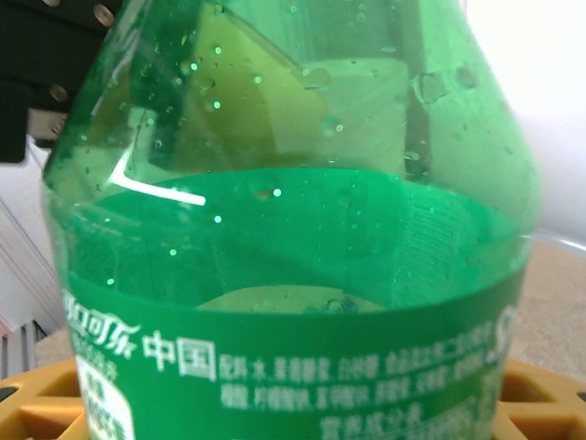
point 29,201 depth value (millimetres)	601
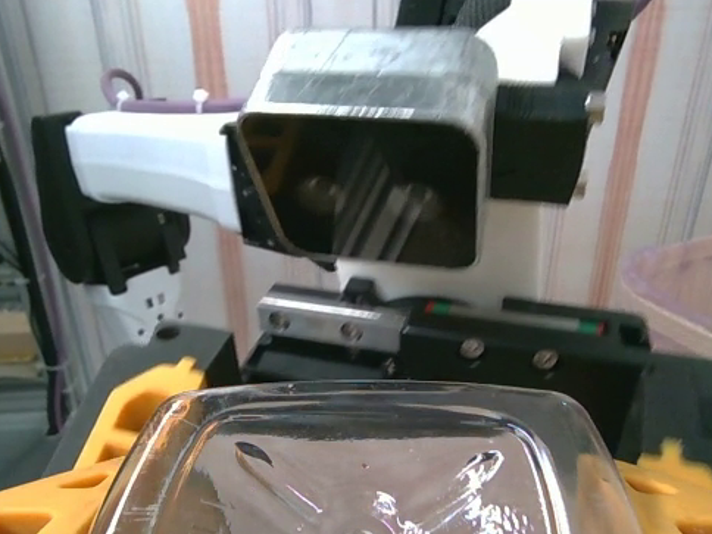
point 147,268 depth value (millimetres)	436
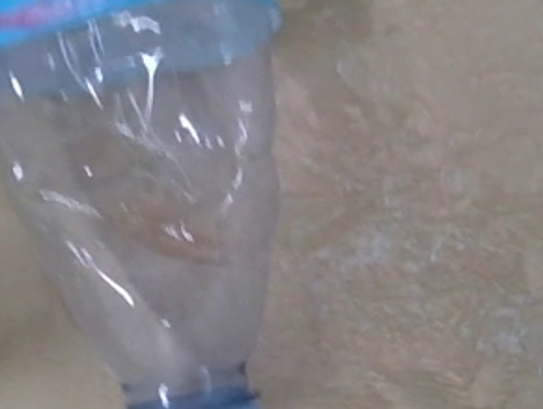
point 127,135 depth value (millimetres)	157
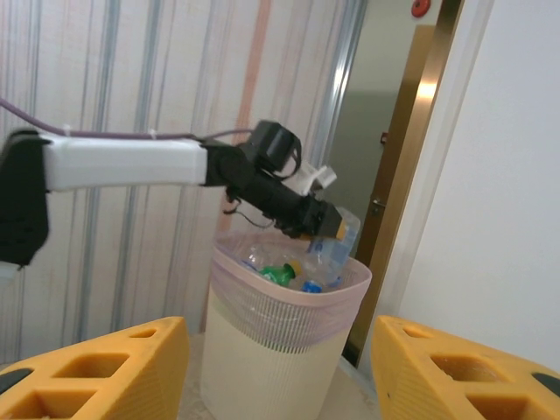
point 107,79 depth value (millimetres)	645
